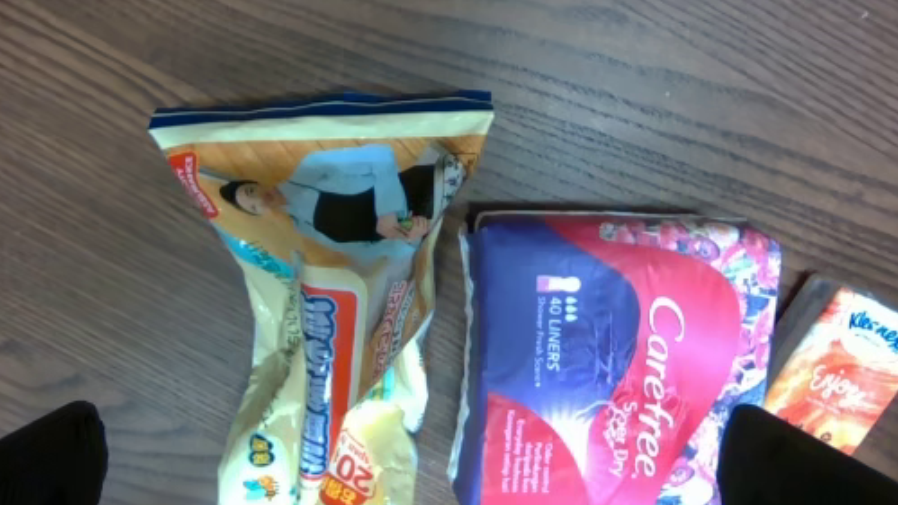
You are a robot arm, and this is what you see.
If the robot picked up the small orange Kleenex pack at column 852, row 363, would it need to carry it left or right to reach the purple Carefree pack at column 616, row 363?
left
Horizontally speaking, would a leftward step take the gripper away from the yellow snack packet? Reply YES or NO.
NO
Would the fingertips end up short of the yellow snack packet if the gripper moved forward exactly 0.073 m? Reply YES or NO.
YES
